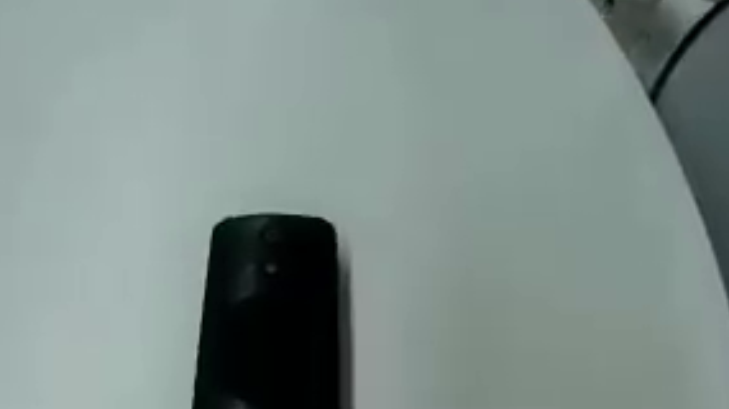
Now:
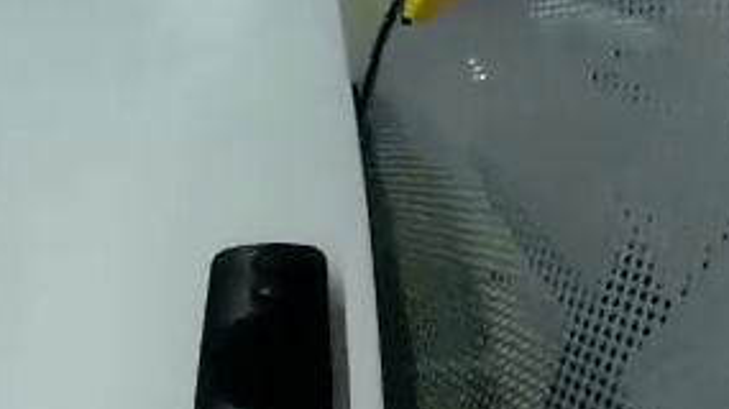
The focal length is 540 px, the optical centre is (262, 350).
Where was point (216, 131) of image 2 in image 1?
[565, 115]
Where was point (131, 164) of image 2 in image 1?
[508, 133]
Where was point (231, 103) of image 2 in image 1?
[561, 85]
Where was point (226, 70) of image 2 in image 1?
[535, 44]
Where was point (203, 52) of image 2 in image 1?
[499, 15]
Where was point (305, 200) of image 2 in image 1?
[663, 209]
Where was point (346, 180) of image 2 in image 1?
[680, 194]
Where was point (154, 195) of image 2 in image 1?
[547, 175]
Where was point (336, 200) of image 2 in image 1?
[681, 213]
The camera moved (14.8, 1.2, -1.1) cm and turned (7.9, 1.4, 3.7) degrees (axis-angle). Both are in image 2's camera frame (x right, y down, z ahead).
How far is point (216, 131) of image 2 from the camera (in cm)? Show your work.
In image 1: (565, 115)
Lens distortion: too large to triangulate
Estimated depth ~ 23.0 cm
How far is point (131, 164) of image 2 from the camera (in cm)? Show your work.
In image 1: (508, 133)
Lens distortion: too large to triangulate
Estimated depth ~ 21.9 cm
